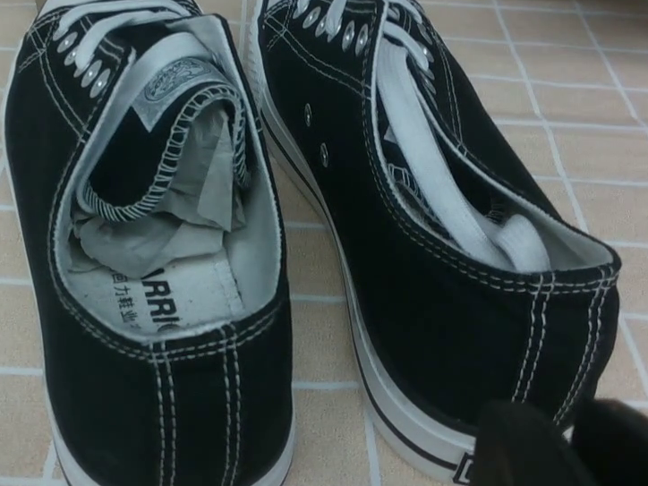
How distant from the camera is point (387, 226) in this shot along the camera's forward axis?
0.762 feet

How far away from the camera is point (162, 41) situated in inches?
9.89

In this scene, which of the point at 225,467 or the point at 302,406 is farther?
the point at 302,406

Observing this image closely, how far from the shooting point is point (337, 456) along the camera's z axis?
24.5 centimetres

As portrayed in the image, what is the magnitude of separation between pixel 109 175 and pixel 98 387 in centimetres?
7.5

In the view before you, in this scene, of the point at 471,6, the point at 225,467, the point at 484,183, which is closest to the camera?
the point at 225,467

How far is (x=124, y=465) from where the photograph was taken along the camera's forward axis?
0.188 m

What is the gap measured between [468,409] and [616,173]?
18.7 cm

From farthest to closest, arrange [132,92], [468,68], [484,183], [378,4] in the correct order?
[468,68] > [378,4] > [484,183] > [132,92]

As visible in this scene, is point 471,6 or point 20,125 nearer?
point 20,125

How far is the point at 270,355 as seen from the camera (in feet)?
0.598

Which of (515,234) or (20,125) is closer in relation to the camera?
(515,234)

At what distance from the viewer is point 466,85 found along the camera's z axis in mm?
321

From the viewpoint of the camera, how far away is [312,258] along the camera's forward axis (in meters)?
0.307

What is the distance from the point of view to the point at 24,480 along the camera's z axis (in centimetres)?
22.5

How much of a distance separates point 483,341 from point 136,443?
0.090 meters

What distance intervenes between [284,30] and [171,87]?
0.108m

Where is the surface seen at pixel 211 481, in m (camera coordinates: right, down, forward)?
(-0.027, 0.058, 0.192)

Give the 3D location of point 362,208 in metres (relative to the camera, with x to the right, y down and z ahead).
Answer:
(0.011, -0.011, 0.248)

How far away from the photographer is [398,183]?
0.868 feet

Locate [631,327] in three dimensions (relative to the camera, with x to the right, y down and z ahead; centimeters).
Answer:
(10.9, 3.0, 30.3)

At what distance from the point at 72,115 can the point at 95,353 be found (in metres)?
0.093

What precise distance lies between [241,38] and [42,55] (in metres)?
0.149
